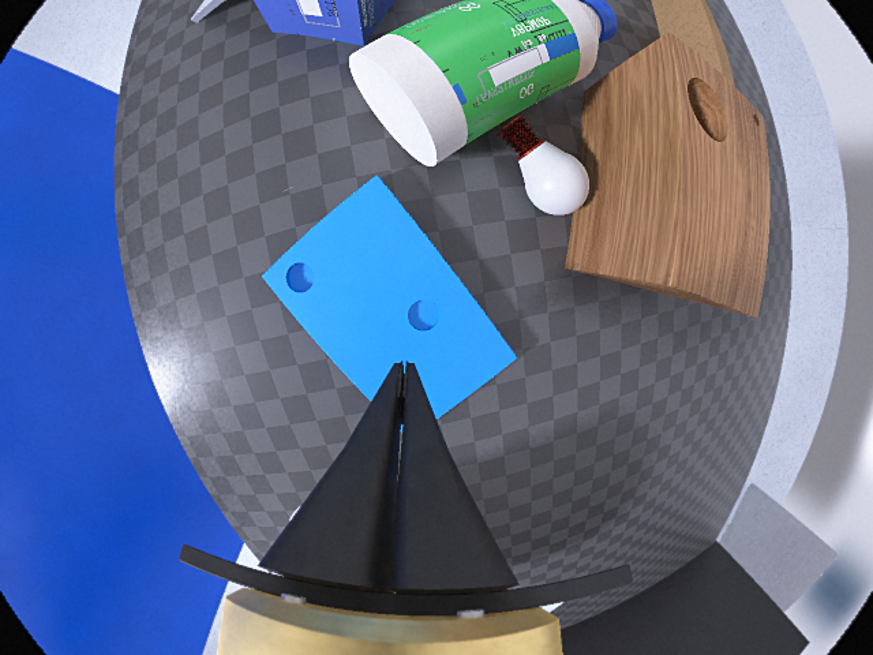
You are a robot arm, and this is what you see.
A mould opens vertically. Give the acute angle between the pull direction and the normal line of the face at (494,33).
approximately 7 deg
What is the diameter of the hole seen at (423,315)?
approximately 1.5 centimeters
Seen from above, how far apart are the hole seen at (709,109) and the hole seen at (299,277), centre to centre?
approximately 18.5 centimeters
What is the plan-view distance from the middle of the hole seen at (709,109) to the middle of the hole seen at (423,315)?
approximately 14.7 centimeters
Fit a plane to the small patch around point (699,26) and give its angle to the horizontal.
approximately 90 deg
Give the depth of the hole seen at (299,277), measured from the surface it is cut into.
approximately 0.5 centimeters
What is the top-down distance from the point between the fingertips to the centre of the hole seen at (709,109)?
approximately 16.5 centimeters
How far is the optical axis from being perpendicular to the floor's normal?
approximately 75 deg
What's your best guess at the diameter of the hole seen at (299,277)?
approximately 1.4 centimeters
